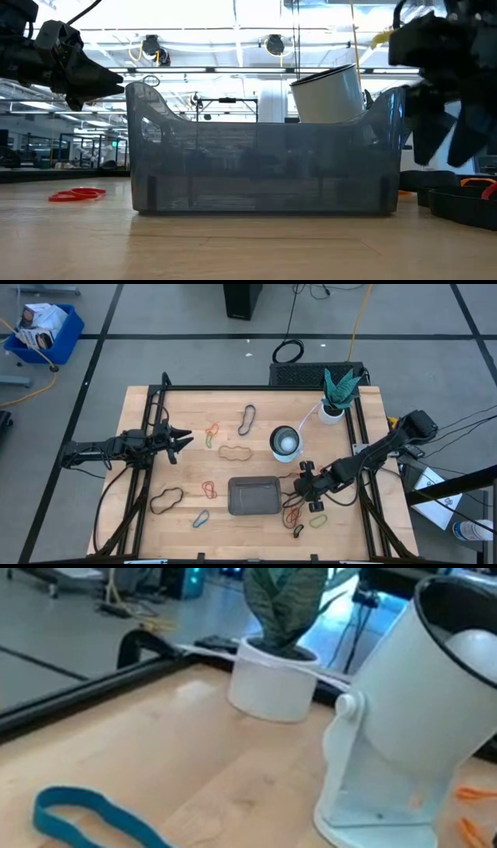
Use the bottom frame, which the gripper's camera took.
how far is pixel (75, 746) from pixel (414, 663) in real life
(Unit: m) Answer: Around 0.292 m.
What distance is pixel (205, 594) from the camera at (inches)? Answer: I'd estimate 209.6 in.
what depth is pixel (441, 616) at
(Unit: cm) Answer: It's roughly 44.1 cm from the lens.
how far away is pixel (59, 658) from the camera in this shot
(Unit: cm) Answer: Close to 335.9 cm.
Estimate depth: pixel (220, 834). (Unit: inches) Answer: Roughly 16.8 in from the viewpoint.
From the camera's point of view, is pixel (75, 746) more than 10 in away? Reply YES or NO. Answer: YES
